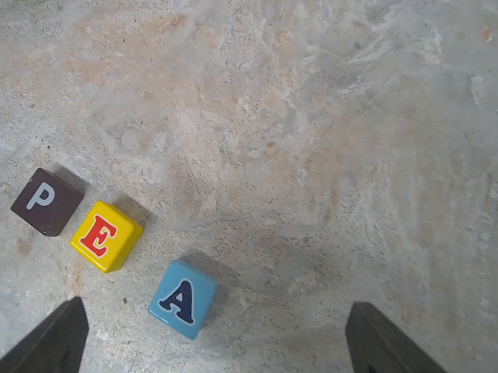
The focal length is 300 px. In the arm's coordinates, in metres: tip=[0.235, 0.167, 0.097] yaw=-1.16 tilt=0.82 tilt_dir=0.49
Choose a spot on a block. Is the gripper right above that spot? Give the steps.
Block: at (184, 299)
Going straight down, the gripper lands at: (229, 291)
Offset right in the image ≈ -0.023 m
Offset up in the image ≈ -0.003 m
Image right, in the arm's axes = (cos(yaw), sin(yaw)) = (cos(-1.16), sin(-1.16)) = (0.399, -0.917)
Image up, in the arm's axes = (-sin(yaw), cos(yaw)) = (0.917, 0.399)
Move = offset right × image right + offset up × image up = -0.023 × (0.399, -0.917) + (-0.003) × (0.917, 0.399) = (-0.012, 0.020) m
Goal = tip + move = (0.235, 0.167) + (-0.012, 0.020) = (0.223, 0.187) m
Distance to move = √((-0.012)² + 0.020²) = 0.023 m
Lined up (within 0.02 m)? 0.023 ≥ 0.02, so no
